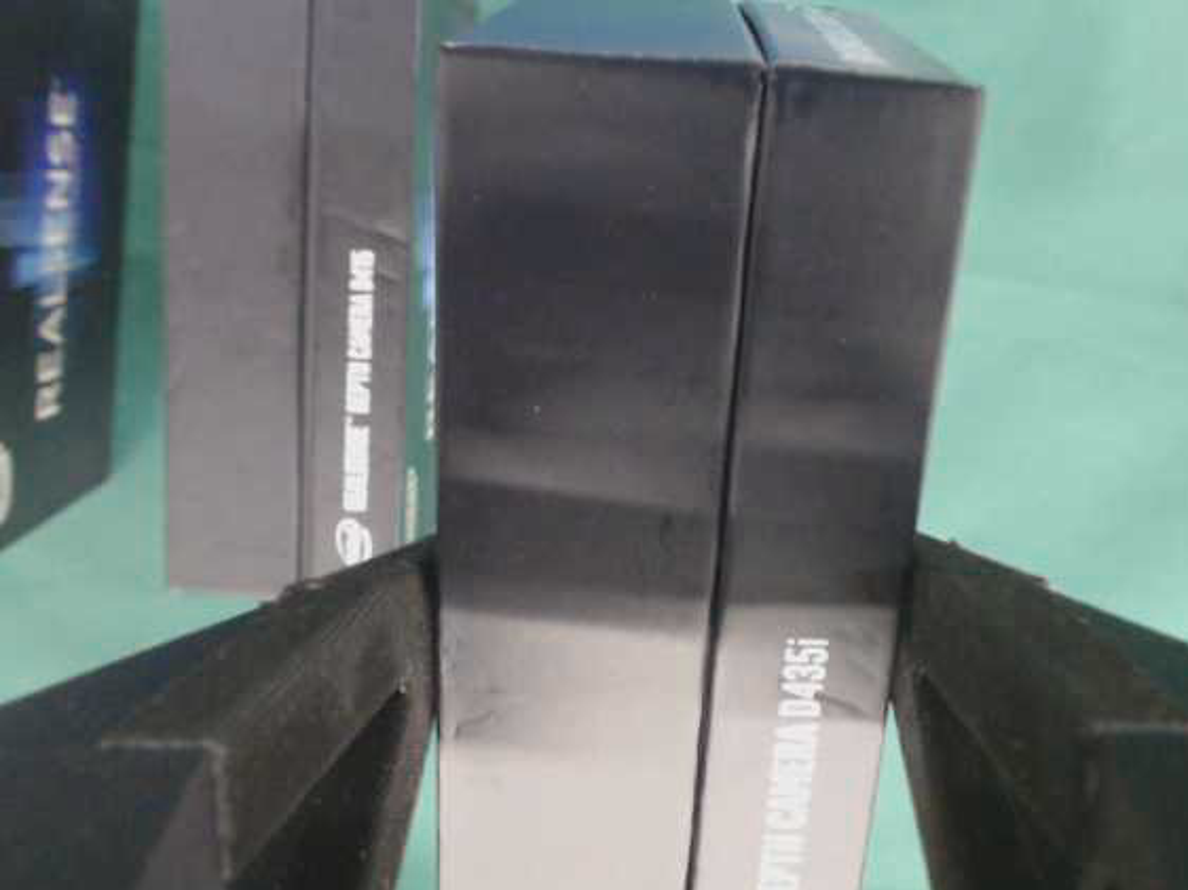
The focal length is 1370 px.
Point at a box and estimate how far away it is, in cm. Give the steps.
Position in the image: (698, 527)
Edges: (440, 489), (920, 489)
Apparent size = 920 - 440 = 480 px
Real size ≈ 4.9 cm
Distance = focal length * real size / apparent size = 1370 * 4.9 / 480 = 14.0 cm
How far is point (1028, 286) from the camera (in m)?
0.389
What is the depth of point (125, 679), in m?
0.105
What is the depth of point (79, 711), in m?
0.098
